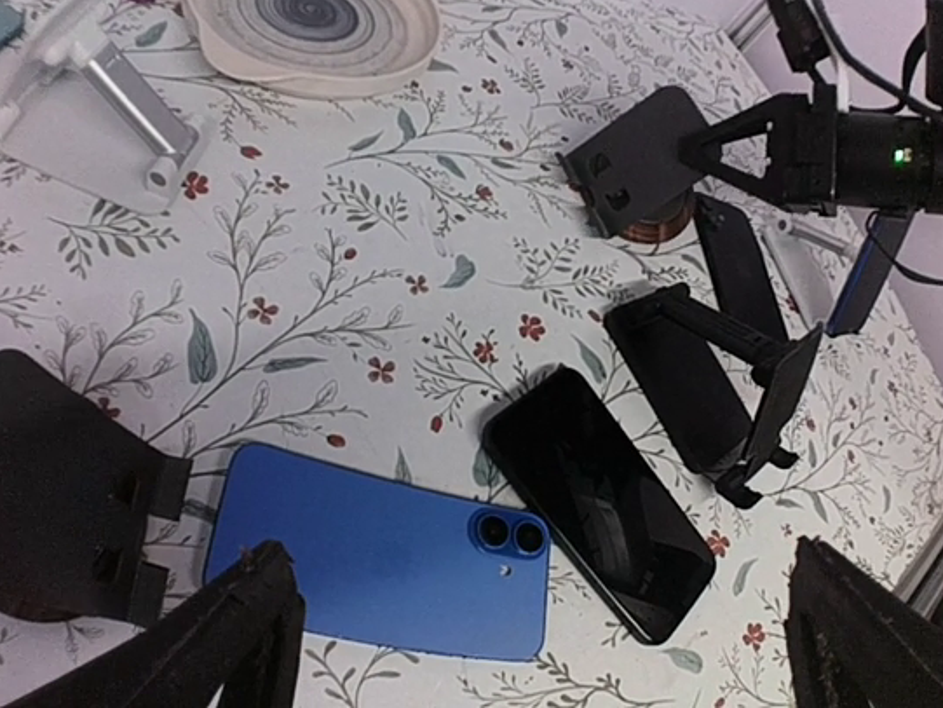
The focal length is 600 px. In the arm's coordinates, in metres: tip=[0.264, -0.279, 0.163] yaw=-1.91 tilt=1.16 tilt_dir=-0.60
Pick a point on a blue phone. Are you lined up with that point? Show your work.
Blue phone: pixel (405, 567)
Where the gripper would land if it went straight down: (344, 614)
Gap right in the image ≈ 0.024 m
Gap up in the image ≈ 0.023 m
Image right, in the arm's axes = (cos(yaw), sin(yaw)) = (cos(-1.91), sin(-1.91)) = (-0.333, -0.943)
Image up, in the arm's axes = (-sin(yaw), cos(yaw)) = (0.943, -0.333)
Move = gap right * image right + gap up * image up = 0.024 * (-0.333, -0.943) + 0.023 * (0.943, -0.333) = (0.014, -0.030) m
Goal = tip + move = (0.264, -0.279) + (0.014, -0.030) = (0.278, -0.309) m
Distance to move = sqrt(0.014^2 + (-0.030)^2) = 0.033 m
Lined up (within 0.02 m)? 0.033 >= 0.02, so no
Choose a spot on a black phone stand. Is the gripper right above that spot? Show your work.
Black phone stand: pixel (661, 332)
Where the gripper would land if it went straight down: (344, 614)
Gap right in the image ≈ 0.173 m
Gap up in the image ≈ 0.183 m
Image right, in the arm's axes = (cos(yaw), sin(yaw)) = (cos(-1.91), sin(-1.91)) = (-0.333, -0.943)
Image up, in the arm's axes = (-sin(yaw), cos(yaw)) = (0.943, -0.333)
Move = gap right * image right + gap up * image up = 0.173 * (-0.333, -0.943) + 0.183 * (0.943, -0.333) = (0.115, -0.224) m
Goal = tip + move = (0.264, -0.279) + (0.115, -0.224) = (0.379, -0.503) m
Distance to move = sqrt(0.115^2 + (-0.224)^2) = 0.252 m
Lined up (within 0.02 m)? 0.252 >= 0.02, so no
